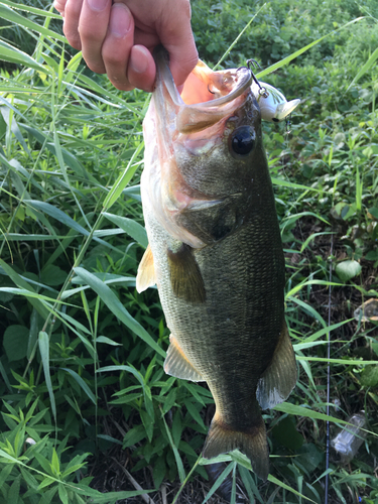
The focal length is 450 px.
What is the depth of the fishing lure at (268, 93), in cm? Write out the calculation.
Endpoints: (246, 62), (297, 106)
True span: about 5.8 cm
Apparent span = sqrt((297 - 246)^2 + (106 - 62)^2) = 67 px
Depth = focal length * true span / apparent span = 450 * 5.8 / 67 = 39.0 cm
